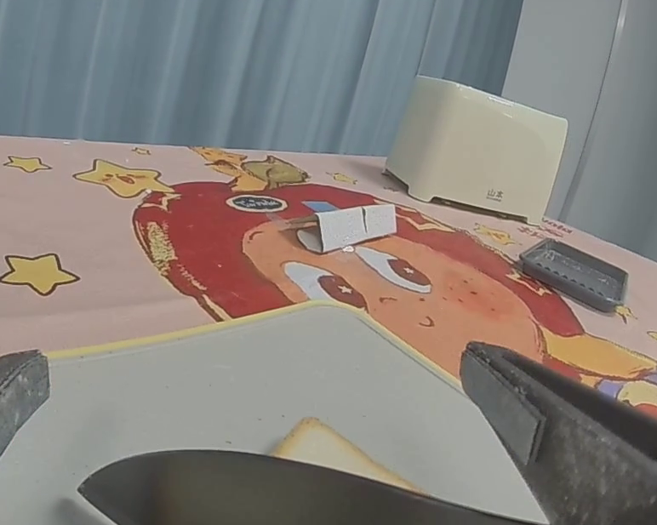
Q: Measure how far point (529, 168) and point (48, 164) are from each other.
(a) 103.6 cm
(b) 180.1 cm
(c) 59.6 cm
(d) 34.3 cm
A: c
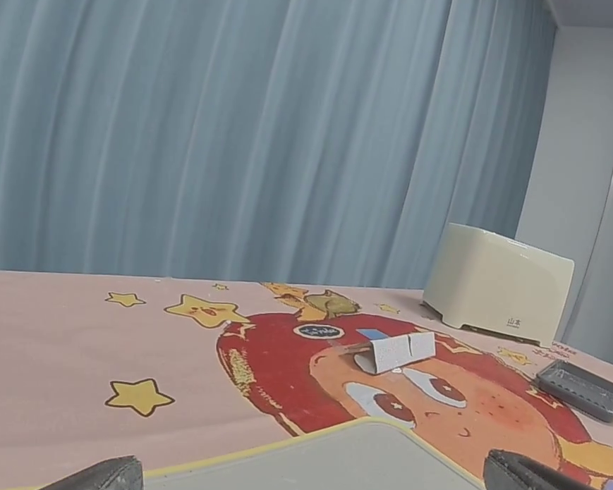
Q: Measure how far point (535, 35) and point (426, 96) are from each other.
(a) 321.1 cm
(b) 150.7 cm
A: b
